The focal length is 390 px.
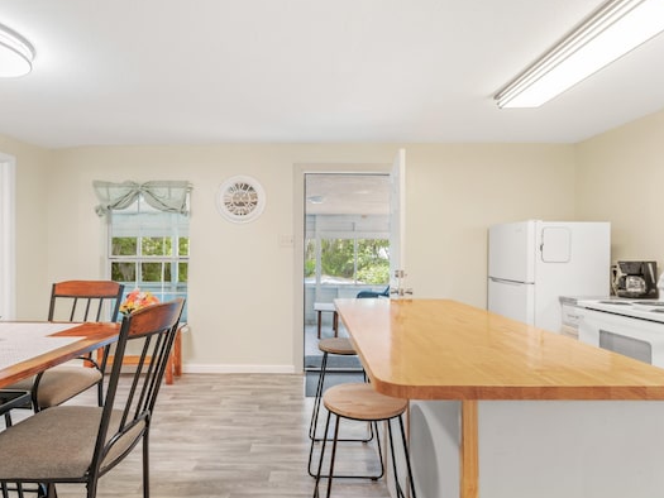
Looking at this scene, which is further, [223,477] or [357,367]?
[357,367]

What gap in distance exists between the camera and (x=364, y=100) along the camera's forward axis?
2.75m

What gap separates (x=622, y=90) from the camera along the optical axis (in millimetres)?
2598

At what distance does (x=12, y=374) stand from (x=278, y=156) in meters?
3.09

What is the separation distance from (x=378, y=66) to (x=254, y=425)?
248 cm

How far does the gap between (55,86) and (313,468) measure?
2836 mm

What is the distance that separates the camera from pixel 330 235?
7.86 m

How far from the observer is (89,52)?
2014mm

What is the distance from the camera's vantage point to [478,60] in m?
2.16

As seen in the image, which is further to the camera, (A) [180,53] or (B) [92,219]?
(B) [92,219]

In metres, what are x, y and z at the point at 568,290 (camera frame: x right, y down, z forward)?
(1.89, 0.33, 3.18)

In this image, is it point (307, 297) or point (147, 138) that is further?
point (307, 297)

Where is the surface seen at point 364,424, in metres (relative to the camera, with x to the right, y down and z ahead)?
(0.23, 1.24, 2.80)

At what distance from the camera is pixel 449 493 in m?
1.11

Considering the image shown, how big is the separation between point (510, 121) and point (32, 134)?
13.9 feet

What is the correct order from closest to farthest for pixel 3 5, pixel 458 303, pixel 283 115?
1. pixel 3 5
2. pixel 458 303
3. pixel 283 115

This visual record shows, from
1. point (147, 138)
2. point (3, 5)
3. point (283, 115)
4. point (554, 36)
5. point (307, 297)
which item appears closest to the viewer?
point (3, 5)

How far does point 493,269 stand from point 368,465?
2.26m

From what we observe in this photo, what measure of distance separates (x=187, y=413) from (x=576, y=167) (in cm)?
418

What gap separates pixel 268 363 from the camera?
12.9 ft

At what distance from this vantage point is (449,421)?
1110mm

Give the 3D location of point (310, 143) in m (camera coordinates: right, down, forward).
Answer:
(-0.22, -1.07, 3.90)

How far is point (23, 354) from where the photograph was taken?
4.56 feet
